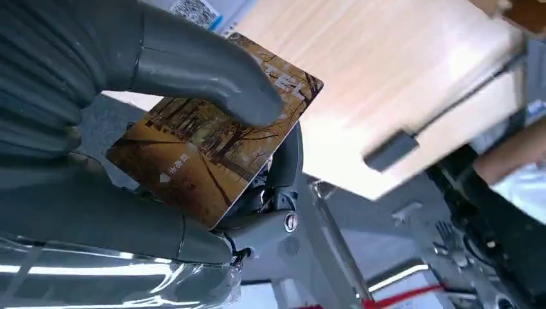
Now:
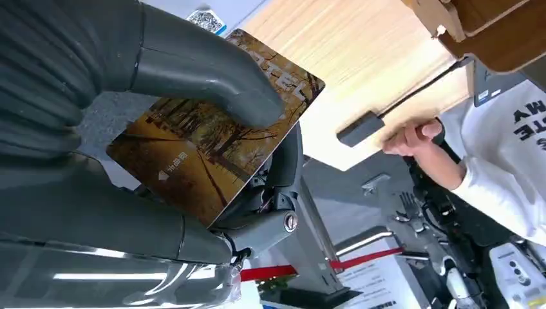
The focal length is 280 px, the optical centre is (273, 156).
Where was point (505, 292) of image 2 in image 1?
out of view
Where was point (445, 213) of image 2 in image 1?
[491, 244]
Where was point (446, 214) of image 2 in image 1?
[492, 245]
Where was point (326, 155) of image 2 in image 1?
[353, 182]
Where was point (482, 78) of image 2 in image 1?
[534, 85]
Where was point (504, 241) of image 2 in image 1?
out of view
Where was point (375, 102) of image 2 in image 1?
[406, 118]
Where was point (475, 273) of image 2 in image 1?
out of view
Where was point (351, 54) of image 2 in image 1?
[375, 62]
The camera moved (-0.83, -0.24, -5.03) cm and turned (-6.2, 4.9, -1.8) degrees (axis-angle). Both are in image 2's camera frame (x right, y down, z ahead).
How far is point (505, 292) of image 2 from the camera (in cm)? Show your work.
In image 1: out of view, so can't triangulate
Depth: about 151.2 cm
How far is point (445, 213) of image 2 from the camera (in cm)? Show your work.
In image 1: (491, 244)
Lens distortion: small
With the camera's turn undone = (491, 244) rotated by (6.2, -4.9, 1.8) degrees = (448, 213)
Disparity in x = 448 - 445 = 3 px, too small to triangulate
Depth: about 183.6 cm
